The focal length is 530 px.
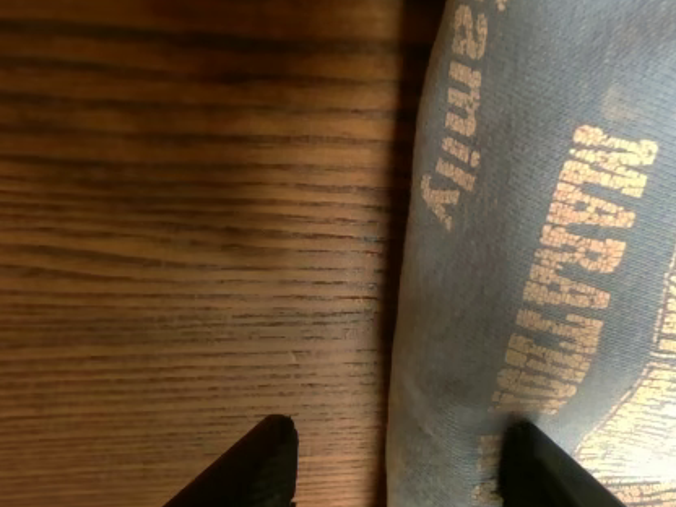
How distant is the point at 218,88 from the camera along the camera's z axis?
0.10 metres

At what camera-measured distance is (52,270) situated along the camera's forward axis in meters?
0.12

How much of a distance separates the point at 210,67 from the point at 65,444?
10.4cm

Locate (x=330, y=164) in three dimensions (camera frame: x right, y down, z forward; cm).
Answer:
(-0.1, -1.7, 10.5)

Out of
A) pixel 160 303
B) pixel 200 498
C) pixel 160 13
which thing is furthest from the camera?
pixel 160 303

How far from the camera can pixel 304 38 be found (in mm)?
93

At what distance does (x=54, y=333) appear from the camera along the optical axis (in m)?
0.12

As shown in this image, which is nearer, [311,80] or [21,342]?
[311,80]

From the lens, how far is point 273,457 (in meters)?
0.08

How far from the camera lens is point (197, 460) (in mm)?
147

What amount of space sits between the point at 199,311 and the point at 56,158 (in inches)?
1.61

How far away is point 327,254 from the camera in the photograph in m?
0.12

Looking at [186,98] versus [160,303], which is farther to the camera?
[160,303]

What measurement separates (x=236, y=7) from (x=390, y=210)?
0.153 ft

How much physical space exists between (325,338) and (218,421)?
0.04m

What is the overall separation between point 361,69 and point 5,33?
0.192 ft

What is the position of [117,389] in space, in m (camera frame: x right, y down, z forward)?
(-0.052, 0.032, 0.133)

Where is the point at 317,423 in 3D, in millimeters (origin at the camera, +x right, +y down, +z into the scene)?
(-5, 45, 141)

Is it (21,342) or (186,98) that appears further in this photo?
(21,342)

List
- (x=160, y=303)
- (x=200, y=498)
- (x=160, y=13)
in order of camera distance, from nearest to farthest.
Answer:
(x=200, y=498)
(x=160, y=13)
(x=160, y=303)

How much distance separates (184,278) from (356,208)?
0.04 metres

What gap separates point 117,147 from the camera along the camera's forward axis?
10.3 centimetres

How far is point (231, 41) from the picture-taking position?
9.4cm
